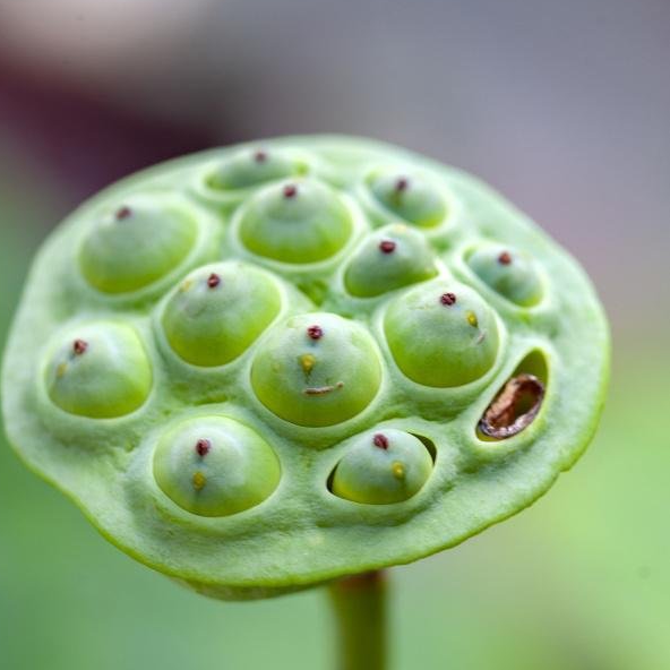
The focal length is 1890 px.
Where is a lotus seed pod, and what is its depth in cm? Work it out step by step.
Position in the image: (302, 362)
Opposite edges: (1, 377), (604, 349)
Size in the image = sqrt((604 - 1)^2 + (377 - 349)^2) = 604 px
True size: about 9.0 cm
Distance from the camera = focal length * true size / size in the image = 1890 * 9.0 / 604 = 28.2 cm
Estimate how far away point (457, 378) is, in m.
0.277
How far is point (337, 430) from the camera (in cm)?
27.2
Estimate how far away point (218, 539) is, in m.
0.268
